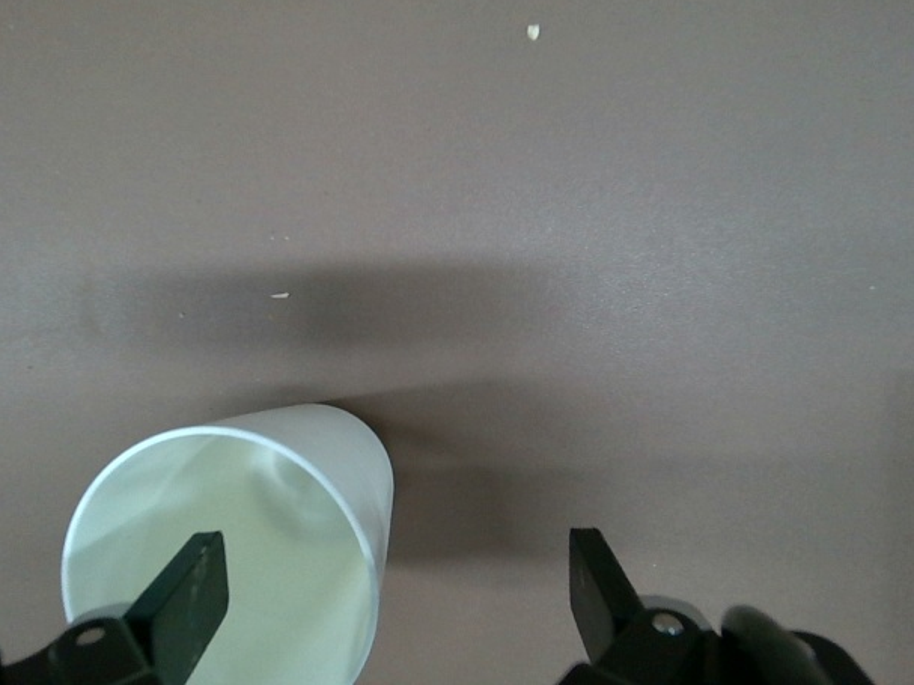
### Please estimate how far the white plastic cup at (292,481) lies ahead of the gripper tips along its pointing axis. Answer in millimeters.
51 mm.

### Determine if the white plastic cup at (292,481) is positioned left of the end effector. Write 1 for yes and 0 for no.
1

